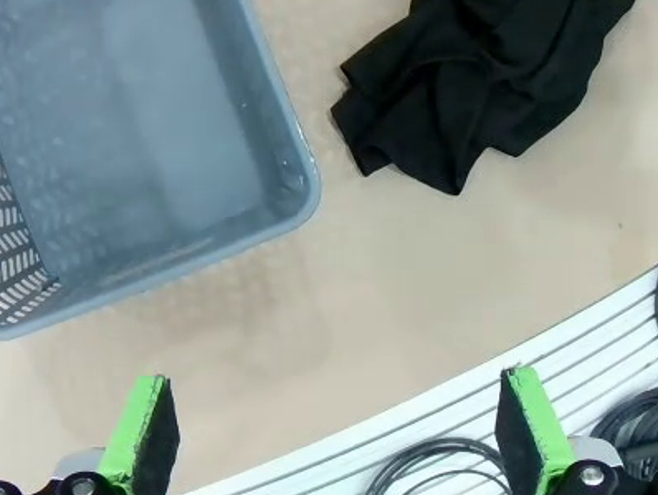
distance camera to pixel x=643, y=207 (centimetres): 48.9
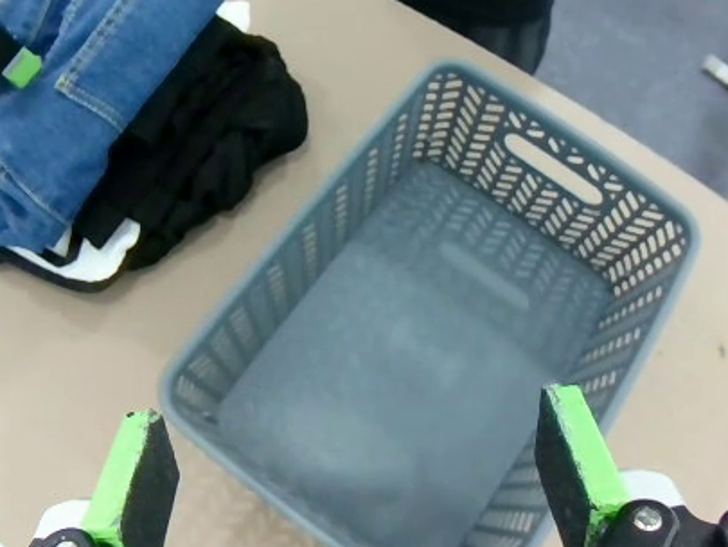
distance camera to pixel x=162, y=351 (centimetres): 47.5
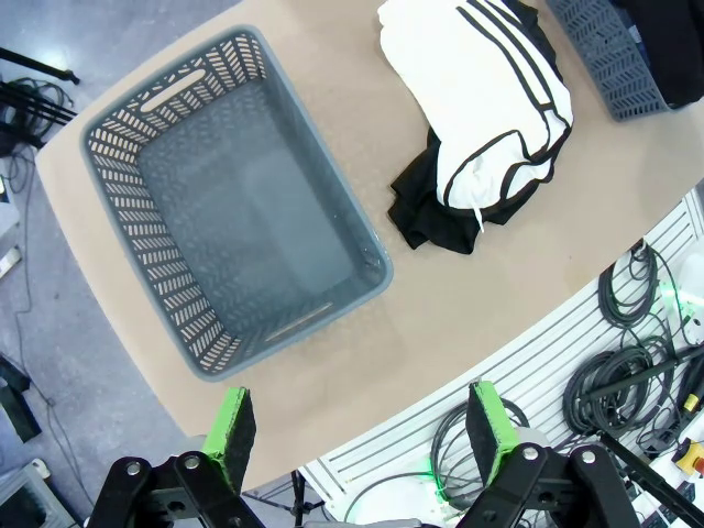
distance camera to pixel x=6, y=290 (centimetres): 127.3
